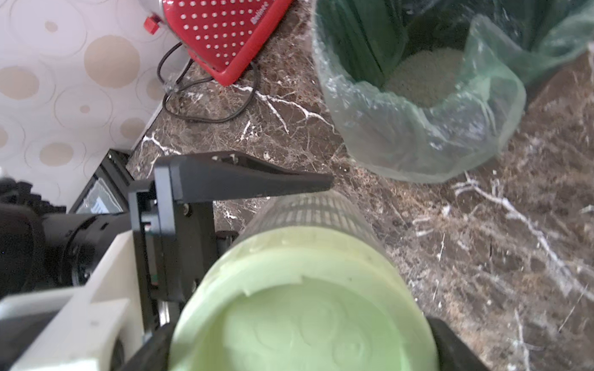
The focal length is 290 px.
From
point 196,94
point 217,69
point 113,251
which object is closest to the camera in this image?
point 113,251

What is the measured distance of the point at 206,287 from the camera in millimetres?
76

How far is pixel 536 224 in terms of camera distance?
350mm

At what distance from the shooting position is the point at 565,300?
32.9 centimetres

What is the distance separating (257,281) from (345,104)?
16.9 cm

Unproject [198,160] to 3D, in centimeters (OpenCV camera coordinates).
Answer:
(-4.8, -1.2, 13.9)

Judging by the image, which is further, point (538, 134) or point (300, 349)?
point (538, 134)

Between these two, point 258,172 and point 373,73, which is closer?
point 258,172

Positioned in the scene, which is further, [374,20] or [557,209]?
[557,209]

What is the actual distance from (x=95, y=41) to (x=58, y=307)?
2.043 ft

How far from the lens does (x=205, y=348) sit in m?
0.081

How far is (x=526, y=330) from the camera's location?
0.339 metres

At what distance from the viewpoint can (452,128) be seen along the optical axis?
0.172 m

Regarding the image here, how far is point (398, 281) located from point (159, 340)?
2.85 inches

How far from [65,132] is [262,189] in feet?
2.186

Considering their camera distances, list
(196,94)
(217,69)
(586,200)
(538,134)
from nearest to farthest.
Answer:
(586,200)
(538,134)
(217,69)
(196,94)

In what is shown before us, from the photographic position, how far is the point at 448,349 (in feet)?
0.259

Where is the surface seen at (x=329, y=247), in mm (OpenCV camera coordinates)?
(8, 15, 73)

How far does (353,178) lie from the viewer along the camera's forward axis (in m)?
0.452

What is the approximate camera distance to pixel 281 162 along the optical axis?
50.6cm

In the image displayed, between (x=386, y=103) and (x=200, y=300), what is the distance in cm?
16.2

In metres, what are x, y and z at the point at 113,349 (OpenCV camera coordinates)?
(-0.053, 0.044, 0.085)

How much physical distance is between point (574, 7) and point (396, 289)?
0.254 m
